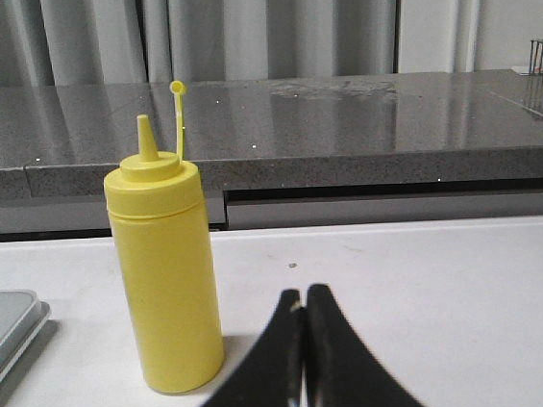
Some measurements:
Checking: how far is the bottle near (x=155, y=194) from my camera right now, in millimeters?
297 millimeters.
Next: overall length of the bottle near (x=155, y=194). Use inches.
I'd put the bottle near (x=155, y=194) at 7.9 inches.
